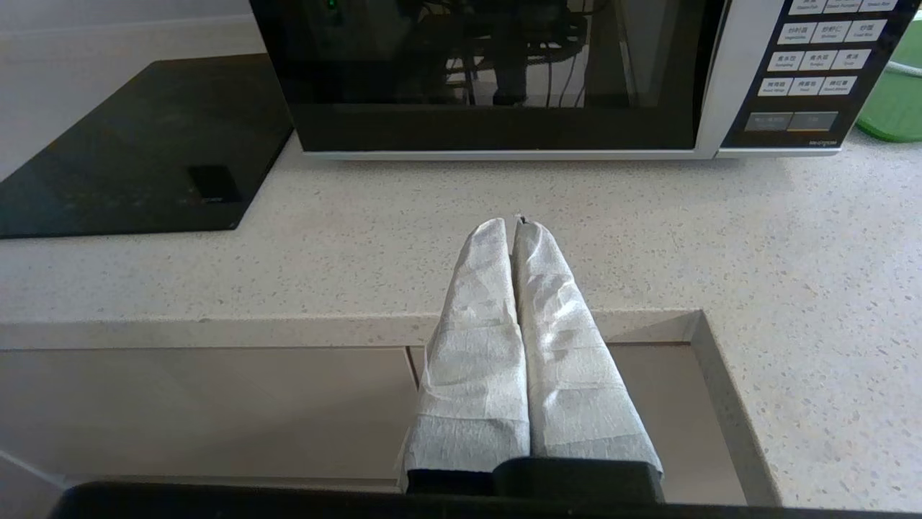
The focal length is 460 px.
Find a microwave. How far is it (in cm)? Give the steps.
Pixel: (430, 80)
Endpoints: (279, 80), (876, 80)
Apparent span = 876 - 279 = 597 px
True span ≈ 50.4 cm
Distance from the camera = focal length · true span / apparent span = 460 · 50.4 / 597 = 38.8 cm
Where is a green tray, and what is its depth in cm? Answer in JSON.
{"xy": [891, 112], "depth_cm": 46.8}
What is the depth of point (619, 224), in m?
0.407
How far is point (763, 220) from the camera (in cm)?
39.9
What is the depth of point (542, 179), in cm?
46.2
